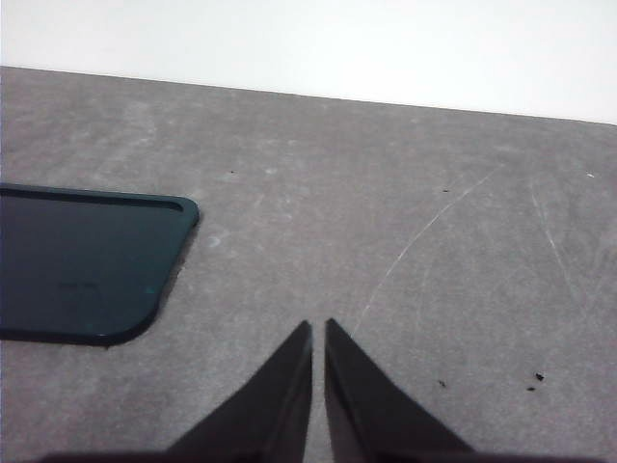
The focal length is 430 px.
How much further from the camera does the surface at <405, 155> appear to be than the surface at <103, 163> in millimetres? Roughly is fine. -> 89 millimeters
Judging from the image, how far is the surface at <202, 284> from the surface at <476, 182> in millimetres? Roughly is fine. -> 325 millimeters
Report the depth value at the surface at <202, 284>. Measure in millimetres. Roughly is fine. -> 306 millimeters
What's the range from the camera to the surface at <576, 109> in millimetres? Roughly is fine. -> 682 millimeters
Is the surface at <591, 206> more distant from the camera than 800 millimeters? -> No
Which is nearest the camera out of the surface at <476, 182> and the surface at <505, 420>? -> The surface at <505, 420>
